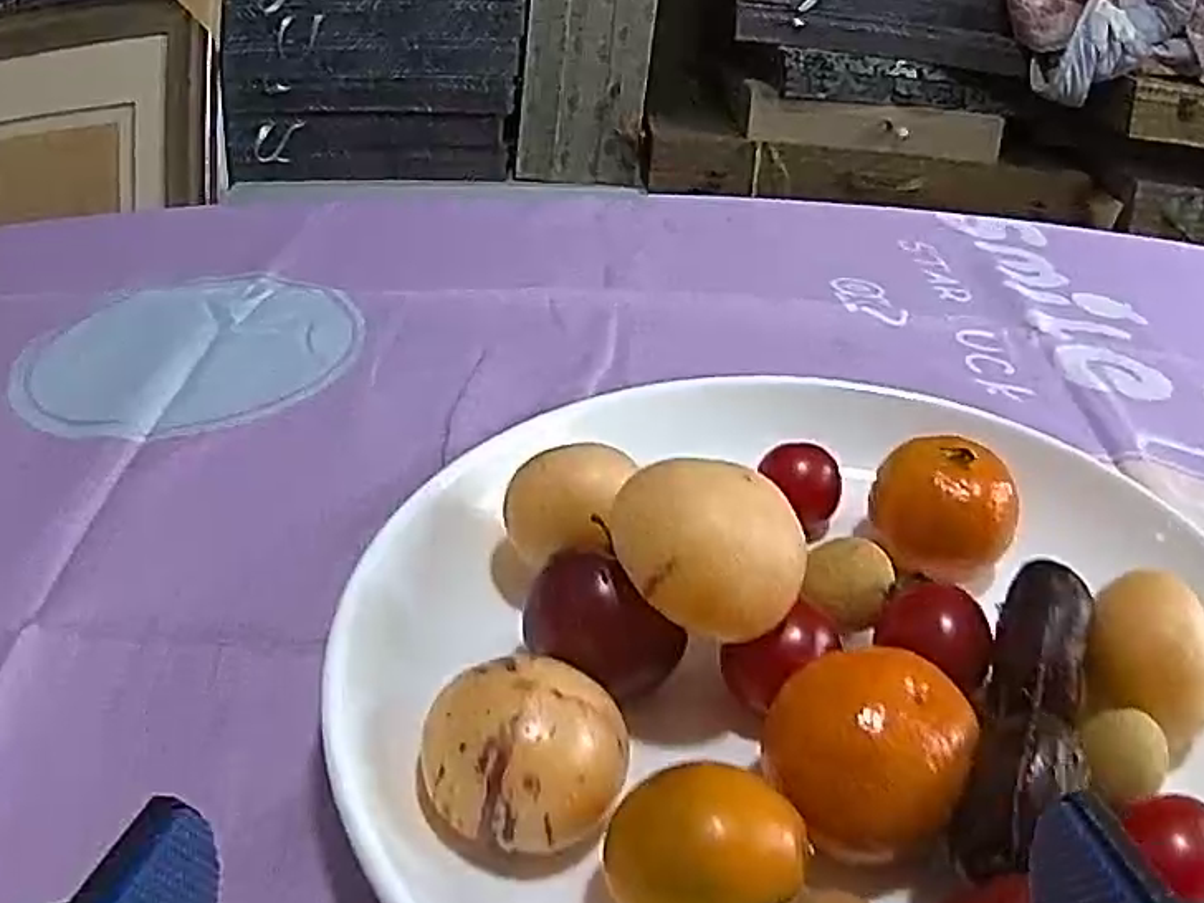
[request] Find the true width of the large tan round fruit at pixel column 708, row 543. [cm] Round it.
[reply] Around 5 centimetres
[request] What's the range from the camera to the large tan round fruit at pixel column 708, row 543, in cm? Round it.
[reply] Around 23 centimetres
